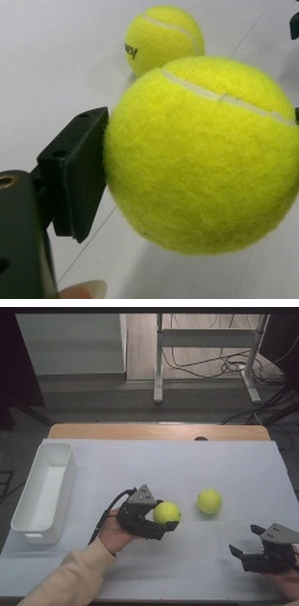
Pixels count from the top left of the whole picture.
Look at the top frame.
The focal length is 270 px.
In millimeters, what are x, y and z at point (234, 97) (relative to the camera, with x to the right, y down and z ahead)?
(25, -15, 78)

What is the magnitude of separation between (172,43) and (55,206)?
0.512 feet

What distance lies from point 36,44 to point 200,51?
15.9 centimetres

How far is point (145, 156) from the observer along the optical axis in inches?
3.23

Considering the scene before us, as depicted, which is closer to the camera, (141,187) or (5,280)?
(5,280)

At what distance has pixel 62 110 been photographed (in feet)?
0.742

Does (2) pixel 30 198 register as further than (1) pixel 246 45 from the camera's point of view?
No

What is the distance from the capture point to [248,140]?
0.245 ft

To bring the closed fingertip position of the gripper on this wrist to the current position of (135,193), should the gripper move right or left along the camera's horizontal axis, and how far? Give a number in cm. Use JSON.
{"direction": "left", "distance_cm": 2.8}

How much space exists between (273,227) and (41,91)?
0.212m

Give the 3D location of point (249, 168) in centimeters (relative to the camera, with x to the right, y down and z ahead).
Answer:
(2.9, 0.6, 7.5)

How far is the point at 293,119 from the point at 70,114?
0.179 m

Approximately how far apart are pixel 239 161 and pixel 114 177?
4.2 cm

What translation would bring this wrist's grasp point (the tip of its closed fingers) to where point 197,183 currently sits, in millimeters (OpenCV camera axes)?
(-10, 8, -33)

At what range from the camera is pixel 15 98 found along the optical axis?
0.230 metres

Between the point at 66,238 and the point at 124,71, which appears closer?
the point at 66,238

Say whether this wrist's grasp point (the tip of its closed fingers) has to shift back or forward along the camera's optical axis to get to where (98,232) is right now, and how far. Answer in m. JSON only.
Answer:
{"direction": "forward", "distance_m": 0.063}

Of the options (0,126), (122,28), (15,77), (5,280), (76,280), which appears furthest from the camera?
(122,28)

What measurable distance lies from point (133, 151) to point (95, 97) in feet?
0.536

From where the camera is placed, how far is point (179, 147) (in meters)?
0.077

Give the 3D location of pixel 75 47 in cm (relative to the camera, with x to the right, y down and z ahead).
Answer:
(-7.0, -9.8, 27.1)

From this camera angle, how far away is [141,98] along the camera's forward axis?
0.282ft

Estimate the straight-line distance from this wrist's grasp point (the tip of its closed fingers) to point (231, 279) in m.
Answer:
0.097

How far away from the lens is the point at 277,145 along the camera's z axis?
0.251 feet

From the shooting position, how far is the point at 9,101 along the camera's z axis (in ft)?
0.749

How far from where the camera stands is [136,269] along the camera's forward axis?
16.1 cm

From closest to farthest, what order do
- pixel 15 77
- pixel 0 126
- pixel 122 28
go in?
pixel 0 126
pixel 15 77
pixel 122 28
